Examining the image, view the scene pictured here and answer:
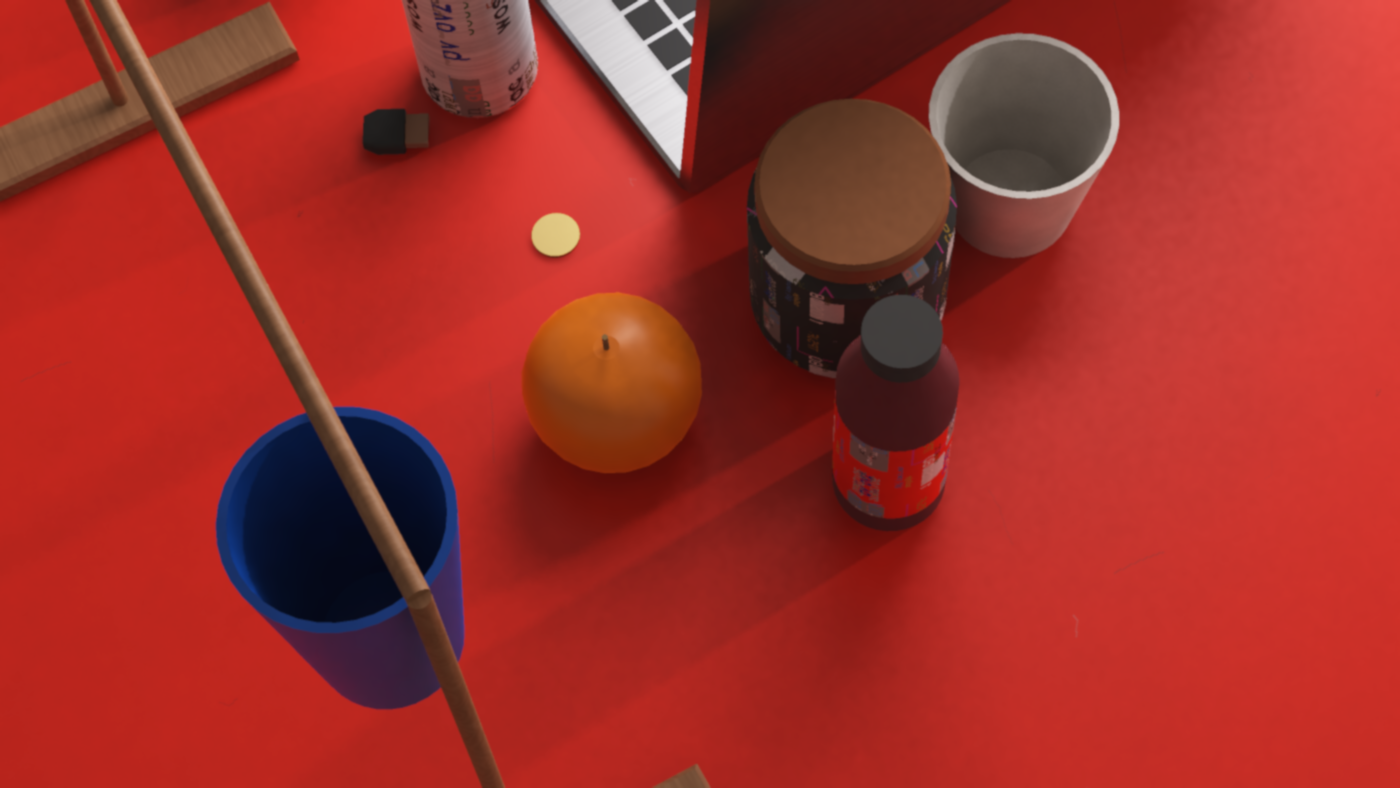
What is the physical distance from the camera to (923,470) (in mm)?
1027

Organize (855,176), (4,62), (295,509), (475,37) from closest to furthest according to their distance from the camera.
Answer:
(295,509), (855,176), (475,37), (4,62)

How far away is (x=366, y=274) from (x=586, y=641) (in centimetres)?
19.7

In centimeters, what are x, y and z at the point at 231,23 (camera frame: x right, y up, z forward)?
(-21.2, 16.8, 117.9)

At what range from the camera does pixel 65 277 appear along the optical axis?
1142mm

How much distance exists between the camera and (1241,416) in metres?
1.097

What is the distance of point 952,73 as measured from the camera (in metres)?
1.084

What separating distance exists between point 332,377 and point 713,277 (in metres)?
0.170

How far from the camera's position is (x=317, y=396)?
28.33 inches

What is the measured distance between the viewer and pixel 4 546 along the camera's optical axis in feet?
3.582

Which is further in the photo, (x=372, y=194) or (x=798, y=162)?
(x=372, y=194)

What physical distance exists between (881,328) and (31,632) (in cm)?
38.3

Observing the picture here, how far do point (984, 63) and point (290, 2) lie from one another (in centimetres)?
32.7

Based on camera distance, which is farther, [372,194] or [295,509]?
[372,194]

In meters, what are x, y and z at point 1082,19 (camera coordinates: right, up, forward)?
(0.173, 0.170, 1.179)

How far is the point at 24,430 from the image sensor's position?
1.113 meters

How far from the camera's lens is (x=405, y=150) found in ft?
3.801

